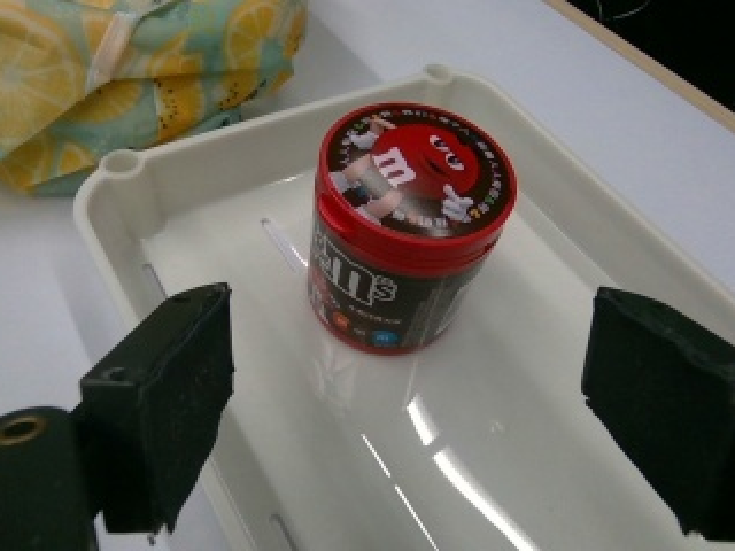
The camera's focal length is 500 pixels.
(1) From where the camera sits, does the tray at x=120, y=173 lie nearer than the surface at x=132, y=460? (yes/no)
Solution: No
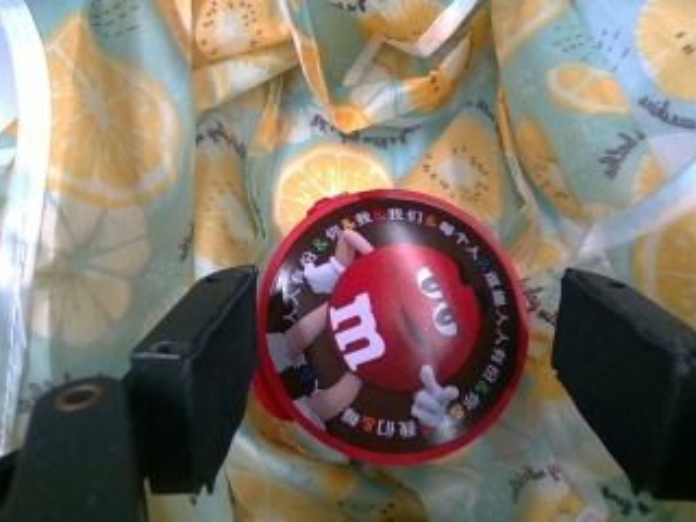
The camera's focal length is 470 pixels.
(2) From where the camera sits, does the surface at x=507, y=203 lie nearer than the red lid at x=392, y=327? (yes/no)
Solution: No
